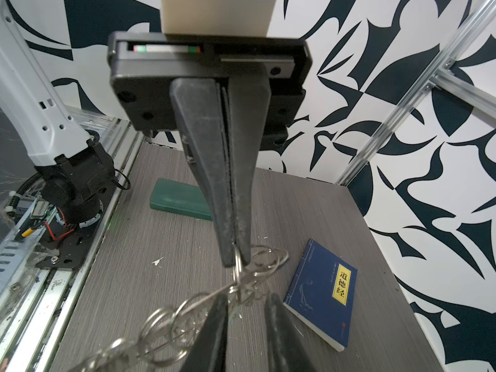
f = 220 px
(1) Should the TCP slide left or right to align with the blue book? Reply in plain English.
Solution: The answer is right.
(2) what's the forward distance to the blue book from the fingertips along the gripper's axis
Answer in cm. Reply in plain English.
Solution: Still 24cm.
